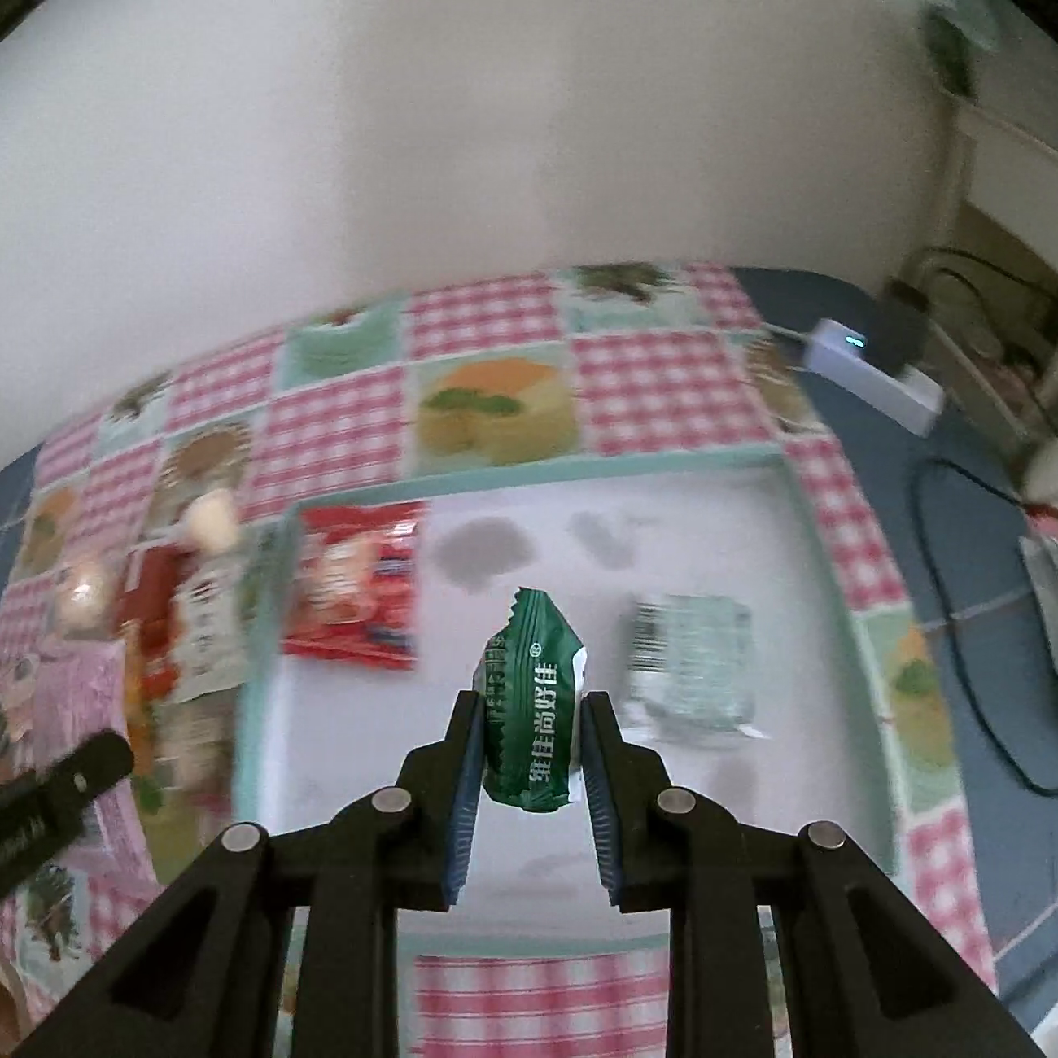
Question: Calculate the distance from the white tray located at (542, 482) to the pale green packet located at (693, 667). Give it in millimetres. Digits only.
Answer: 130

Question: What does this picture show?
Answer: A black two-jawed gripper holds a dark green snack packet above a white tray with a pale teal rim, which sits on a pink checked cloth with other packets at the left.

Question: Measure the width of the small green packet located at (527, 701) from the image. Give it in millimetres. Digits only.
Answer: 21

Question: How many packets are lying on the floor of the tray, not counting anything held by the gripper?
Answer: Two packets are lying on the floor of the tray.

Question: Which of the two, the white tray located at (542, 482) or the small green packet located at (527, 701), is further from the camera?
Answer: white tray

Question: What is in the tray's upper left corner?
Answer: A red packet

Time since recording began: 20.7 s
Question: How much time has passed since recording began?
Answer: 20.7 s

